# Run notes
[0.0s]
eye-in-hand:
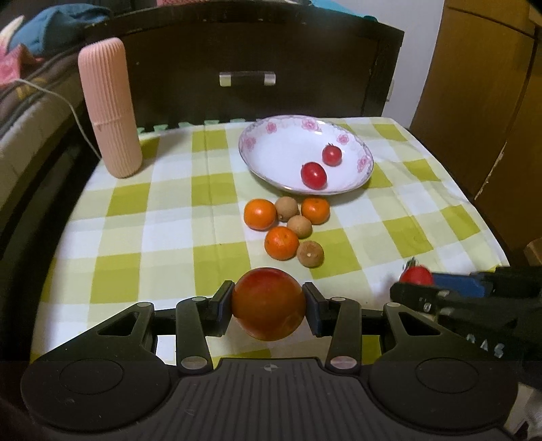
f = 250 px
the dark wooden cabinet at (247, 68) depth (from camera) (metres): 0.341
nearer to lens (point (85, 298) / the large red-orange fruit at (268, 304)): large red-orange fruit at (268, 304)
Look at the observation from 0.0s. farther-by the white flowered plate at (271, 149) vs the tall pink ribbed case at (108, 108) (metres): 0.126
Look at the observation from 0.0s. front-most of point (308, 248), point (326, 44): point (308, 248)
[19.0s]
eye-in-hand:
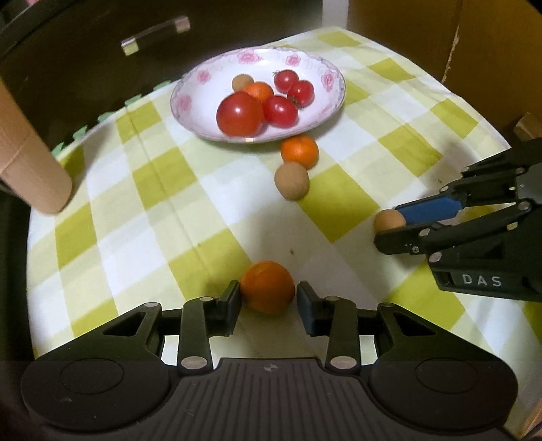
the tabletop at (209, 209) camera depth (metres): 0.197
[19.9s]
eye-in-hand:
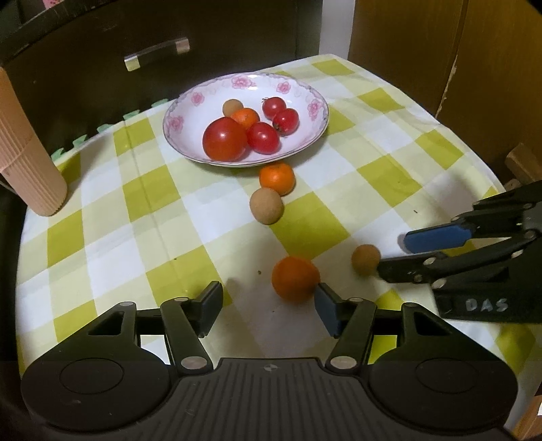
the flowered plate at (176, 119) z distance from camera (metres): 0.252
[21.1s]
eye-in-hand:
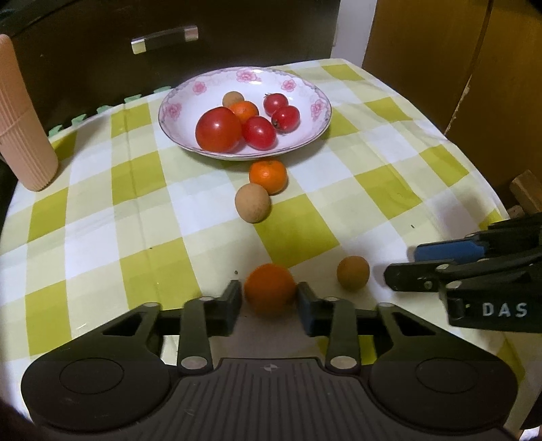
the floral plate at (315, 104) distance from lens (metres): 0.252
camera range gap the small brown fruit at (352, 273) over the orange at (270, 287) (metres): 0.025
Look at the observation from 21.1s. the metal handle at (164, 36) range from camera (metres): 0.230
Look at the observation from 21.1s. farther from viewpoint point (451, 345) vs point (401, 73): point (401, 73)
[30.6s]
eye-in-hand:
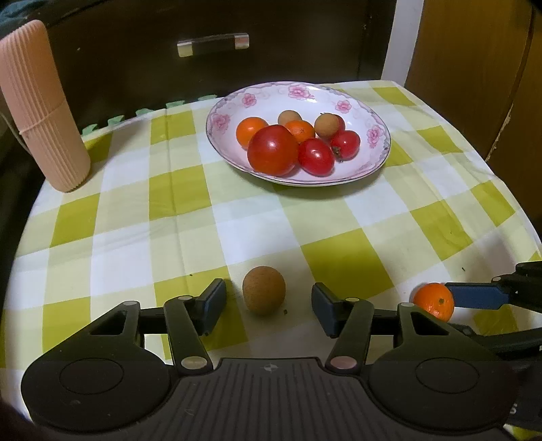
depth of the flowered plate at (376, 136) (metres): 0.226
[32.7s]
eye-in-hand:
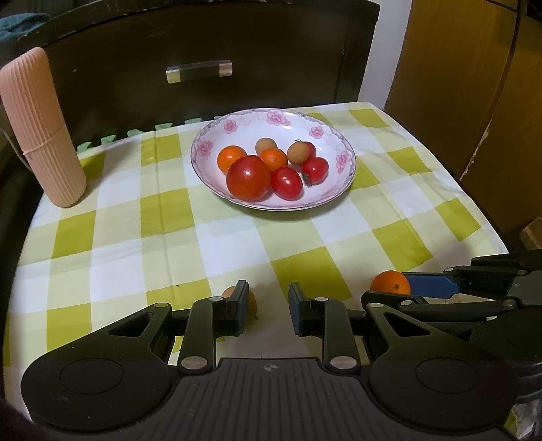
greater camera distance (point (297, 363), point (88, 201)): point (88, 201)
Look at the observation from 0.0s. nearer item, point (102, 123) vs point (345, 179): point (102, 123)
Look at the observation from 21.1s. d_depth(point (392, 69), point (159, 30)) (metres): 0.438
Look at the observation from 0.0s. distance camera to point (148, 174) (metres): 0.308
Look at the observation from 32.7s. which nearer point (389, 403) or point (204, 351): point (389, 403)
